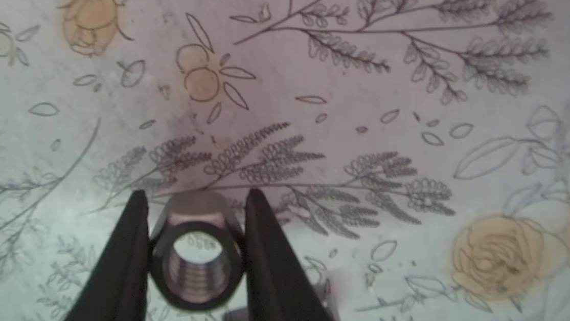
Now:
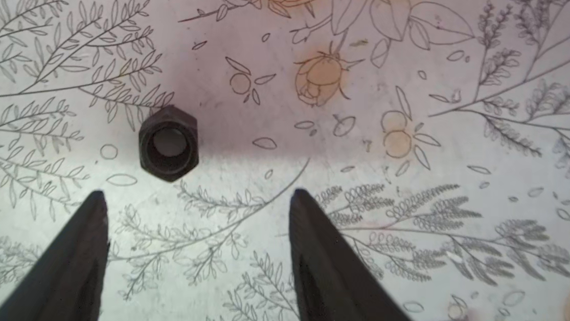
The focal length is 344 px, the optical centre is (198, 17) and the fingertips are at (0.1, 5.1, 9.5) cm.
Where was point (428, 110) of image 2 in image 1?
[232, 37]
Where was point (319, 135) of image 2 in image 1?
[105, 89]
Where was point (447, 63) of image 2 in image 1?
out of view
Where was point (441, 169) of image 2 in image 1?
[263, 107]
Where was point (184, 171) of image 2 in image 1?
out of view
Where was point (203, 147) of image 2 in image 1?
out of view
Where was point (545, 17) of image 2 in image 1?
out of view
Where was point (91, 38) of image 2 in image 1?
out of view
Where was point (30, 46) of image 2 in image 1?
out of view
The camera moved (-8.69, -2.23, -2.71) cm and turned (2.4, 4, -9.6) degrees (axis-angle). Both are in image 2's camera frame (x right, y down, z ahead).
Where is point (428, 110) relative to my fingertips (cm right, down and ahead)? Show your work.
Match in image 1: (232, 37)
Lens distortion: small
With the camera's turn undone = (232, 37) rotated by (-2.4, -4, 9.6) degrees = (203, 55)
Parallax in x = 203 − 428 = -225 px
Pixels from centre = 203 − 198 = 5 px
Depth = (focal length × move right − pixels from centre × move ahead) ÷ parallax = (344 × (-8.69) − 5 × (-2.71)) ÷ (-225) = (-2989.36 − (-13.55)) ÷ (-225) = -2975.81 ÷ (-225) = 13.2 cm
Right of the camera ≈ 8.8 cm
Down from the camera ≈ 3.3 cm
From the fingertips = (right, down, depth) − fingertips = (8.8, 3.3, 13.2) − (0.1, 5.1, 9.5) = (8.7, -1.8, 3.7) cm
Between the fingers? no
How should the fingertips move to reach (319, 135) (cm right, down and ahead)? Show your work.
Match in image 1: (105, 89)
Lens distortion: small
With the camera's turn undone = (105, 89) rotated by (-2.4, -4, 9.6) degrees = (65, 87)
Parallax in x = 65 − 319 = -254 px
Pixels from centre = 65 − 198 = -133 px
Depth = (focal length × move right − pixels from centre × move ahead) ÷ parallax = (344 × (-8.69) − (-133) × (-2.71)) ÷ (-254) = (-2989.36 − 360.43) ÷ (-254) = -3349.79 ÷ (-254) = 13.2 cm
Right of the camera ≈ 4.7 cm
Down from the camera ≈ 4.2 cm
From the fingertips = (right, down, depth) − fingertips = (4.7, 4.2, 13.2) − (0.1, 5.1, 9.5) = (4.6, -0.9, 3.7) cm
Between the fingers? no
